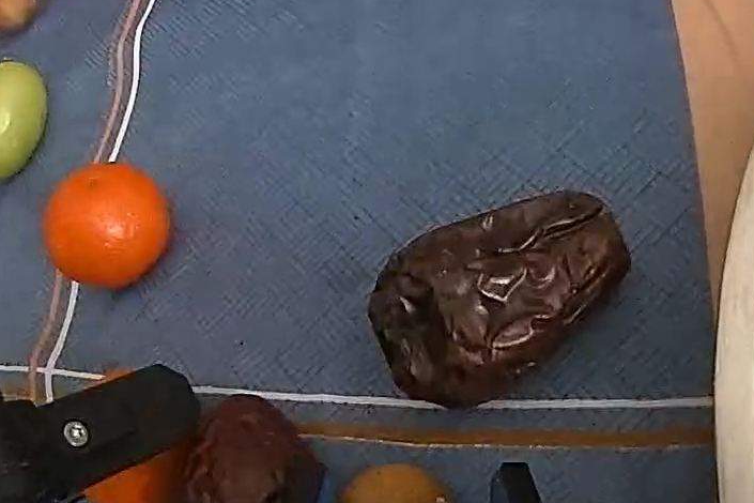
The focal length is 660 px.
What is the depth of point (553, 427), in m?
0.134
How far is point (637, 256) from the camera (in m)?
0.139
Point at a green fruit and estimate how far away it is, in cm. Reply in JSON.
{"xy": [2, 117], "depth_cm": 21.8}
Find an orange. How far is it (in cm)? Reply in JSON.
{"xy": [109, 218], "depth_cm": 16.9}
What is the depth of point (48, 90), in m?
0.248
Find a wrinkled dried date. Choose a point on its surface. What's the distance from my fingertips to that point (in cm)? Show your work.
Where the fingertips would meet: pixel (412, 493), depth ≈ 12.9 cm
Wrinkled dried date: pixel (483, 295), depth ≈ 12.0 cm
Ahead = object depth - fingertip depth = 12.0 - 12.9 = -0.9 cm
Right of the fingertips ≈ 1.3 cm
Down from the fingertips ≈ -4.0 cm
Total distance = √(ahead² + right² + down²) = √((-0.9)² + 1.3² + (-4.0)²) = 4.3 cm
